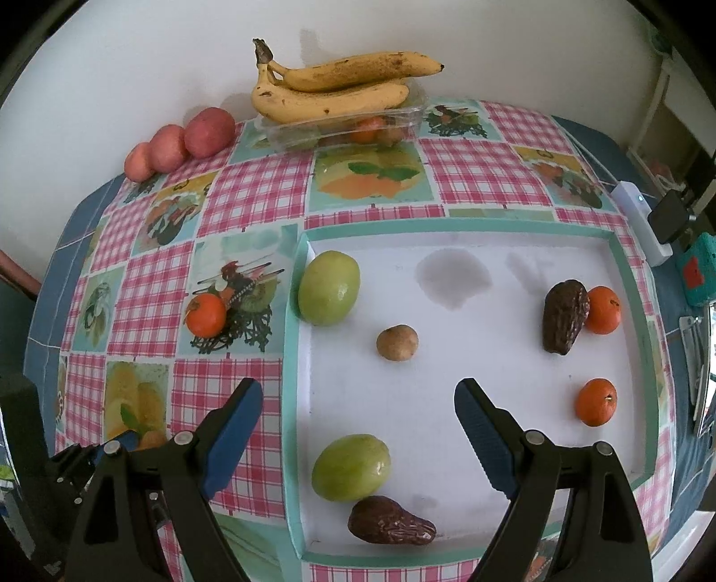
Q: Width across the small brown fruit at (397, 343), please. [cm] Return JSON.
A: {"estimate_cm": 2.7}
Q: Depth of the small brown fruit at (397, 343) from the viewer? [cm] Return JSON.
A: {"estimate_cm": 16.7}
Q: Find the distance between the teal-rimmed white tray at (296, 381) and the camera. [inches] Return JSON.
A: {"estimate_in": 6.6}
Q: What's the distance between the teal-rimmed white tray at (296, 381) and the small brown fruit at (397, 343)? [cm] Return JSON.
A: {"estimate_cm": 6.9}
